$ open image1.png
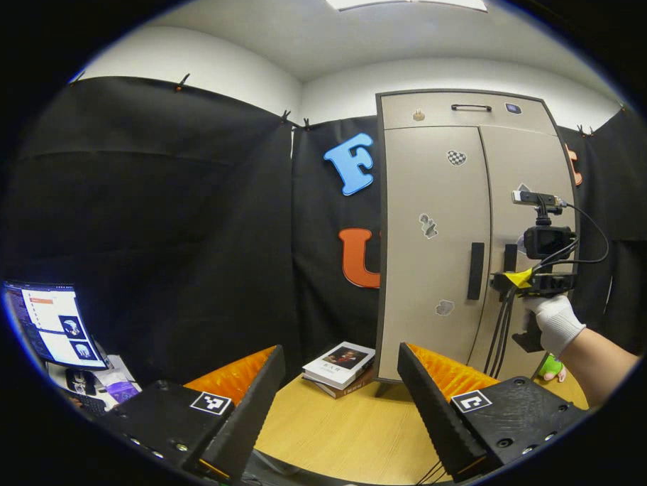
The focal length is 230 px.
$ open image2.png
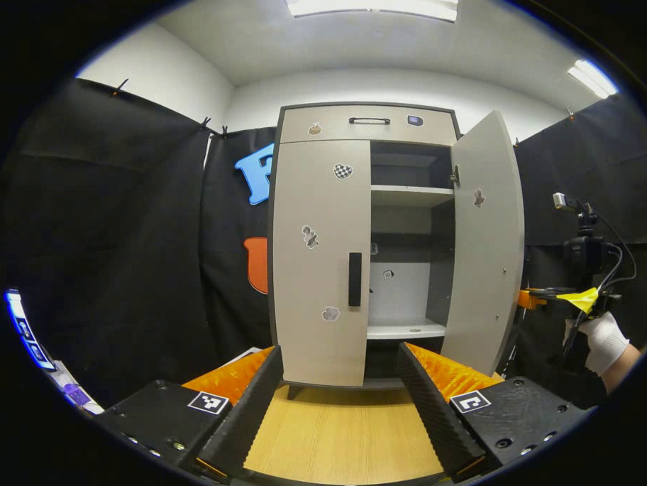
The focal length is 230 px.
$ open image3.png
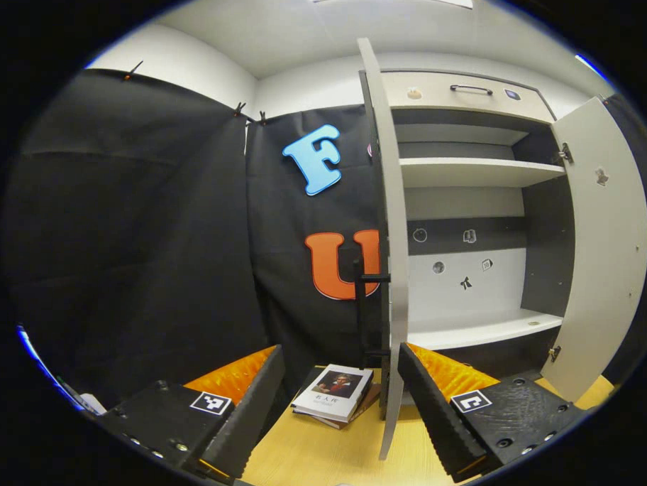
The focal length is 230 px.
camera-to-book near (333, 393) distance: 545 mm.
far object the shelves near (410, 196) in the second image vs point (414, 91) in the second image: Point (414, 91) in the second image.
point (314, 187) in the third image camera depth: 938 mm.
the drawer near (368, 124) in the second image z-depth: 547 mm.
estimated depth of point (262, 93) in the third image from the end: 1295 mm.
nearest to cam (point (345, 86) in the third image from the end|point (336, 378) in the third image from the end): Point (336, 378) in the third image from the end.
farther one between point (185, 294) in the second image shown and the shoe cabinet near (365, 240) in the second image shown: Point (185, 294) in the second image shown.
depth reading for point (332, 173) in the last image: 923 mm.
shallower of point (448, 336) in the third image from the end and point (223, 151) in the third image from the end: Point (448, 336) in the third image from the end.
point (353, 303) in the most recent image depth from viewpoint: 882 mm.
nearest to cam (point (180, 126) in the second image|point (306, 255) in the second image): Point (306, 255) in the second image.
